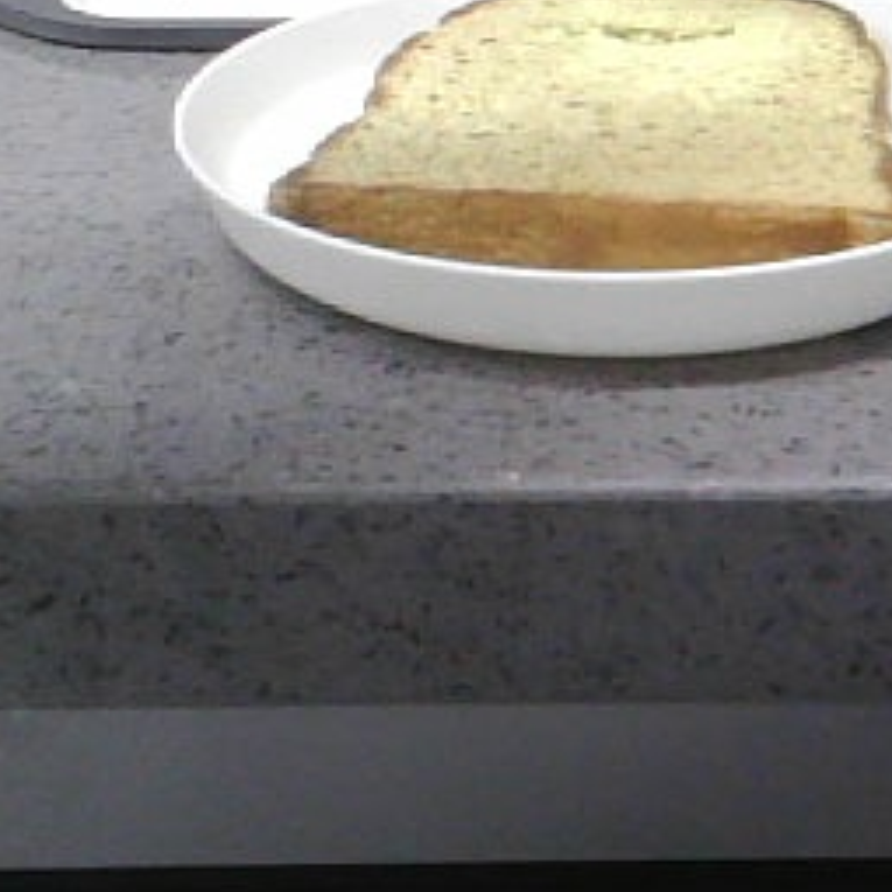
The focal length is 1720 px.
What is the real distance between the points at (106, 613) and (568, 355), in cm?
8.3
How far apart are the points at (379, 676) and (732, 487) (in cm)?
6.4
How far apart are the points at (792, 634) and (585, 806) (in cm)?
6.4
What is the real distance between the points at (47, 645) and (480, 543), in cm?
7.1
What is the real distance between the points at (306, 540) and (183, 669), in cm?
3.2
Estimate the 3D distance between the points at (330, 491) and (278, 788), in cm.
7.5
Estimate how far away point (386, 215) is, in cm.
30.7
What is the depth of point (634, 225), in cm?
30.3
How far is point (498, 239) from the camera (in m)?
0.307
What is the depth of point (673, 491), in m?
0.261
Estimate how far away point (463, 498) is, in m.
0.260
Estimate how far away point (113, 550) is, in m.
0.262
